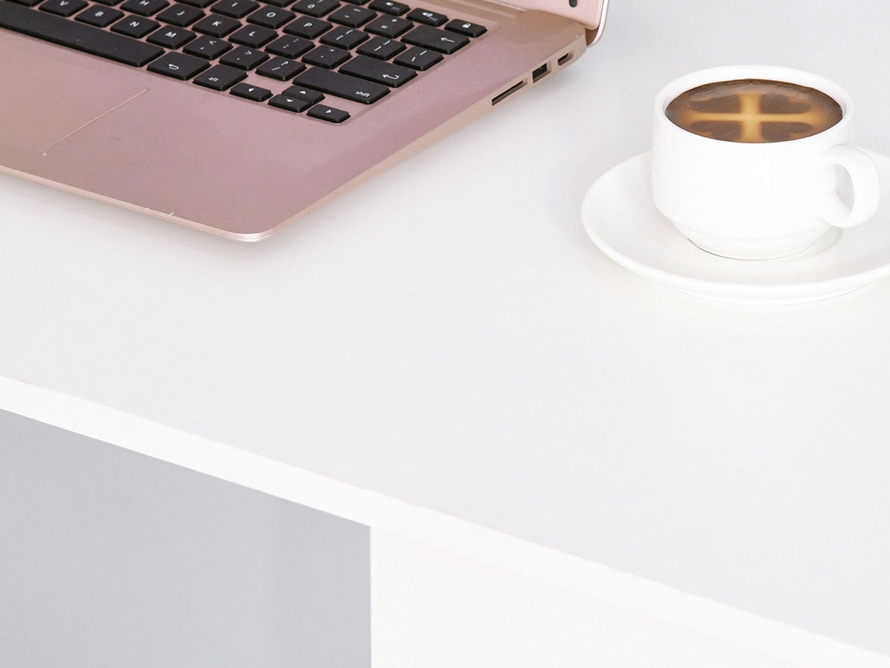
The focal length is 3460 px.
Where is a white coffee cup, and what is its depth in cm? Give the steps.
Location: (757, 176)
Endpoints: (652, 164), (880, 188)
Size in the image = sqrt((880 - 652)^2 + (188 - 164)^2) = 229 px
Actual size: about 9.4 cm
Distance from the camera = focal length * actual size / size in the image = 3460 * 9.4 / 229 = 142.0 cm
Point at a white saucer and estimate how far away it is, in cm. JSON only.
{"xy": [771, 277], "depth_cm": 142.8}
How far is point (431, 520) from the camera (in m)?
1.29
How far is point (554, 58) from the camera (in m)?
1.59
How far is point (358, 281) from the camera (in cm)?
143.1
